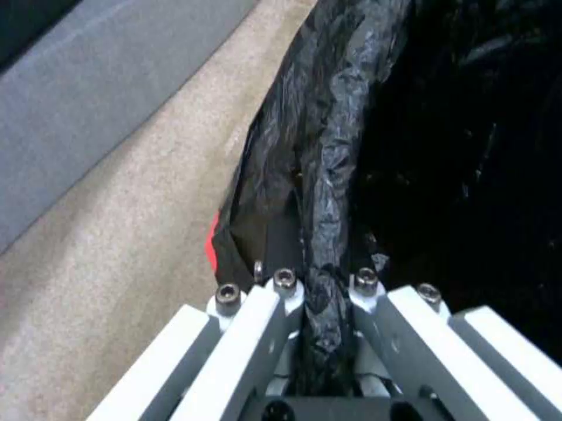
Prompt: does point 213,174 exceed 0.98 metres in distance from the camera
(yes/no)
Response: No.

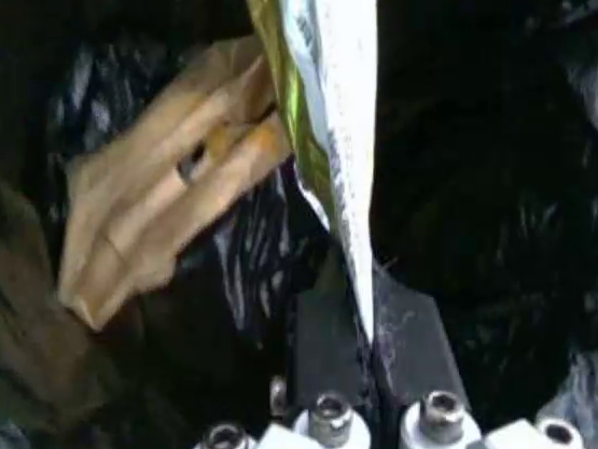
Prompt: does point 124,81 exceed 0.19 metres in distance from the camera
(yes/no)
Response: Yes.

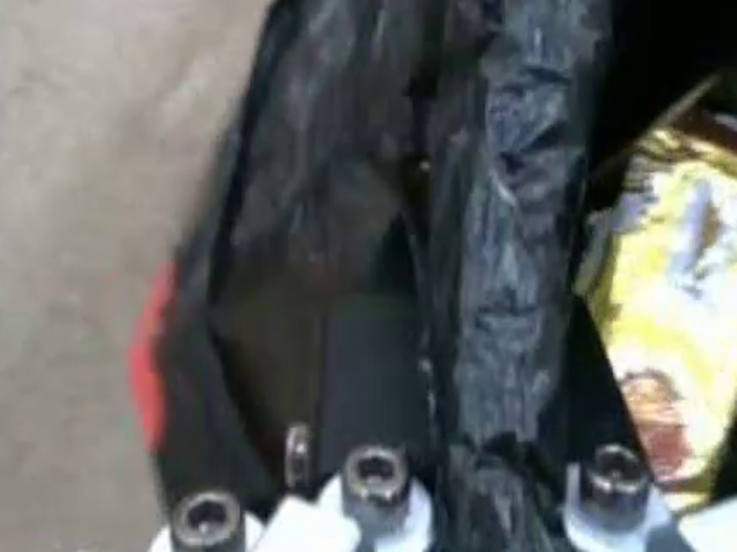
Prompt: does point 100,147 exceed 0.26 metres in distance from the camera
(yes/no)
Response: Yes.

